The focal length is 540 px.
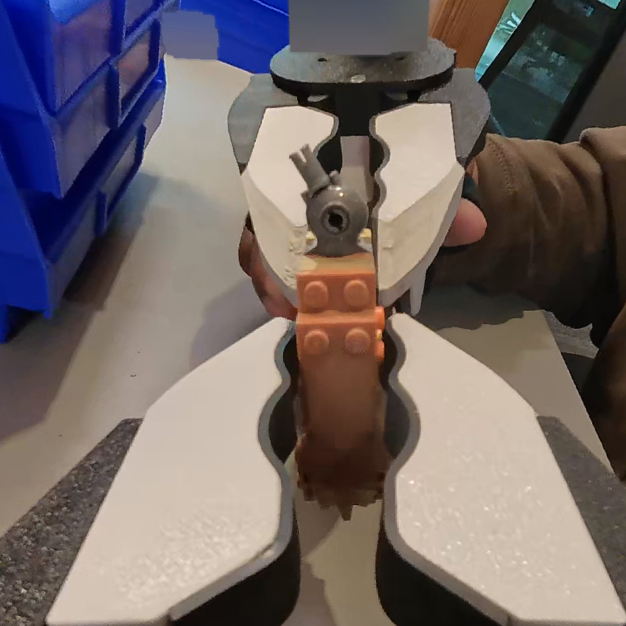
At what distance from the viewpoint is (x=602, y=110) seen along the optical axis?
79.3 cm

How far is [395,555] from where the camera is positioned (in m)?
0.07

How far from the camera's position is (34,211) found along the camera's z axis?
0.21 m

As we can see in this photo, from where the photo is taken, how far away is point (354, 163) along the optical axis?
0.23 m

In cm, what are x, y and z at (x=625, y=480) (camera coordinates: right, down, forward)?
(17.7, 9.5, 29.0)

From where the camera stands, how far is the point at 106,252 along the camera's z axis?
11.44 inches

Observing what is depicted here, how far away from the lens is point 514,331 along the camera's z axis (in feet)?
1.20

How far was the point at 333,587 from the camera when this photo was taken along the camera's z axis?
0.611ft

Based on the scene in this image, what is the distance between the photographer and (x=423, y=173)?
167 mm

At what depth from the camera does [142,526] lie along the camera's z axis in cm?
7.4
